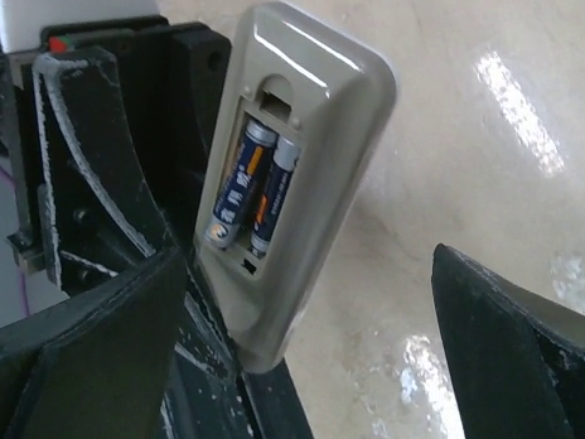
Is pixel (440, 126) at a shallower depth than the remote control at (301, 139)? no
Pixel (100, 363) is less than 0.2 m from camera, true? yes
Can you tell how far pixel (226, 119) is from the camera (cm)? 14.4
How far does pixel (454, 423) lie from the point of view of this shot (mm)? 285
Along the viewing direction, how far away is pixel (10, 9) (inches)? 5.8
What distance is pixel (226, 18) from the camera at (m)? 0.412
